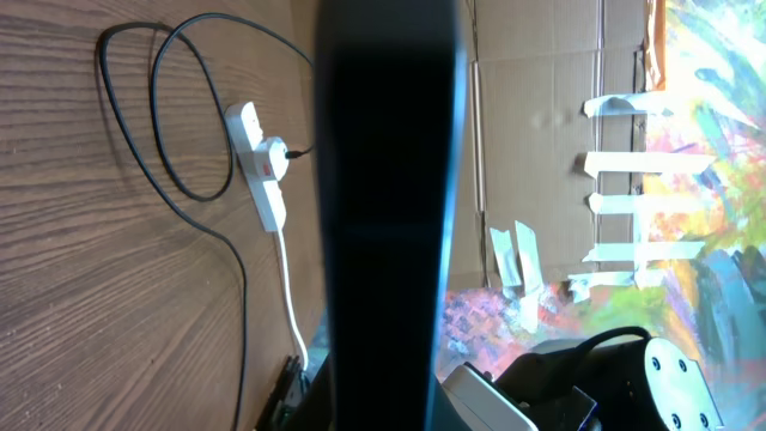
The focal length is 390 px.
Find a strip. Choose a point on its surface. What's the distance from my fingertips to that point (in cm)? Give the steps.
Where the fingertips would meet: pixel (380, 353), depth ≈ 9.5 cm
Strip: pixel (602, 162), depth ≈ 102.4 cm
Forward = object depth - fingertip depth = 102.4 - 9.5 = 92.9 cm
Right of the fingertips ≈ 58.0 cm
Down from the fingertips ≈ -17.6 cm
Distance = √(forward² + right² + down²) = √(92.9² + 58.0² + (-17.6)²) = 110.9 cm
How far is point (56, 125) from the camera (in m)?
0.257
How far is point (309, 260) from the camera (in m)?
0.895
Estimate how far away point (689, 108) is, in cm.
98.5
